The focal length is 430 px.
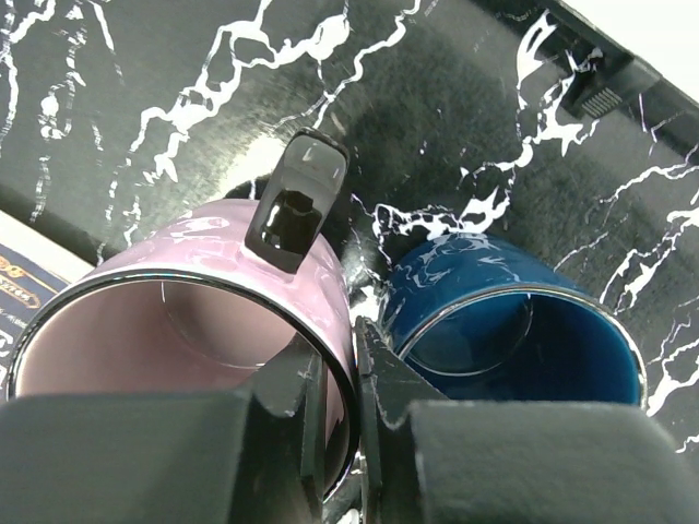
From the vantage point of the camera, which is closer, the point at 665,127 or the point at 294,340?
the point at 294,340

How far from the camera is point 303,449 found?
0.223ft

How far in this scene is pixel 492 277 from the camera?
0.447ft

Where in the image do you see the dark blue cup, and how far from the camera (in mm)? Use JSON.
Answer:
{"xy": [513, 329], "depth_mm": 217}

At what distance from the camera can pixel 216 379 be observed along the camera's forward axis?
0.571 feet

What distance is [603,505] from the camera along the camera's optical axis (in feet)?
0.10

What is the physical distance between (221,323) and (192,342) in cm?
1.5

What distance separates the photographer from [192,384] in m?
0.17

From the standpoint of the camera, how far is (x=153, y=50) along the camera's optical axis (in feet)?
0.61

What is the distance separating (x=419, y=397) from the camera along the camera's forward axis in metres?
0.08

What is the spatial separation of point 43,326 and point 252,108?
0.13 meters

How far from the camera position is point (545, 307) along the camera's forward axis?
0.632ft

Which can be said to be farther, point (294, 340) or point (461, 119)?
point (461, 119)

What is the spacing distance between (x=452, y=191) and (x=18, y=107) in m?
0.20

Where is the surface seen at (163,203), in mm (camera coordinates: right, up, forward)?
(-92, 30, 207)

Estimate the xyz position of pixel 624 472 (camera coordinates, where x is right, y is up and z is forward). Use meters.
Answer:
(0.020, -0.015, 0.030)

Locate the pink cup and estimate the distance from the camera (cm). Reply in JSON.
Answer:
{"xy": [187, 317], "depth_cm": 18.0}

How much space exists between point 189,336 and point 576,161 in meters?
0.19

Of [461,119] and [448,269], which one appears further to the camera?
[461,119]
